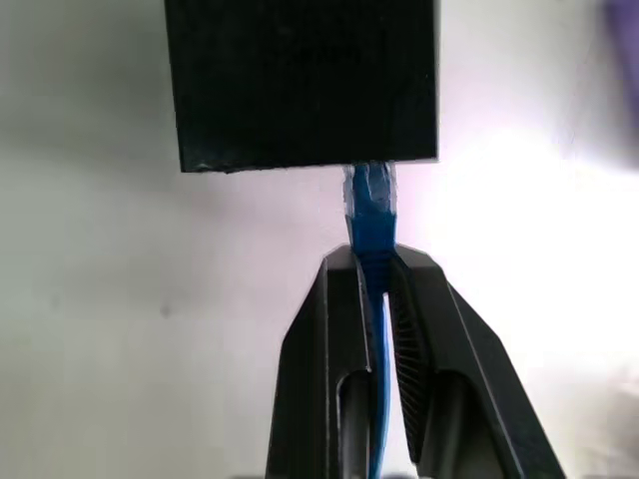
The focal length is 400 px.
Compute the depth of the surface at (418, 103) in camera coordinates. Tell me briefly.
From the lens, the surface at (418, 103) is about 0.066 m away.
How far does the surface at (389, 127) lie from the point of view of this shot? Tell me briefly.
The surface at (389, 127) sits 0.066 m from the camera.
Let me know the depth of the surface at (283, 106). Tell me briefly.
Measured from the camera, the surface at (283, 106) is 0.064 m away.
